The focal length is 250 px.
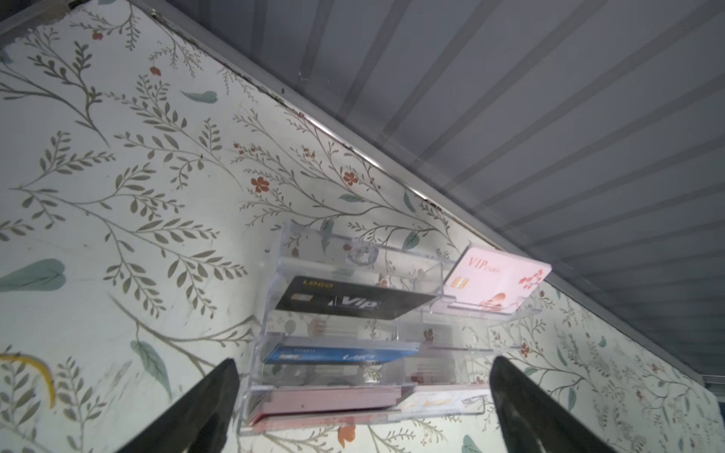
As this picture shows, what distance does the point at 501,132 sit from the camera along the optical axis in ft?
0.895

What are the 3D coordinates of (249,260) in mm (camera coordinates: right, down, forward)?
(-90, 25, 204)

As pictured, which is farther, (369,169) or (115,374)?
(369,169)

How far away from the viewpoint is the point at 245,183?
0.223 meters

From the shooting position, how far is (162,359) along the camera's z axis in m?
0.162

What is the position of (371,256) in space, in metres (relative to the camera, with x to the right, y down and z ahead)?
(0.009, 0.028, 0.254)

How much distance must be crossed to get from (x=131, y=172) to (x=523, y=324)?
429 millimetres

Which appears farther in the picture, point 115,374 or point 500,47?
point 500,47

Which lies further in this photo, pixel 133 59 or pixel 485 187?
pixel 485 187

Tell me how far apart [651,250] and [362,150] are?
399 millimetres

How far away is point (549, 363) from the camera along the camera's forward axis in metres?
0.323

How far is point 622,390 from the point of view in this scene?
0.374 m

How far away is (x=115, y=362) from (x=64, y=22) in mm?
246

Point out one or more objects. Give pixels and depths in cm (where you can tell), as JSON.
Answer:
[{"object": "pink card", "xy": [494, 282], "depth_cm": 18.6}, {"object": "blue card", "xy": [341, 353]}, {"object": "black card", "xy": [344, 302], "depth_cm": 15.3}, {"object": "rack", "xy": [353, 266], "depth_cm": 24.1}]

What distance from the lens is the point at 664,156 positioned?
0.790ft

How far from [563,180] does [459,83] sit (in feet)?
0.544

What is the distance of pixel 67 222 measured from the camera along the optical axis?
0.533ft

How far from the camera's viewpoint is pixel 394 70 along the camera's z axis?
0.256 metres
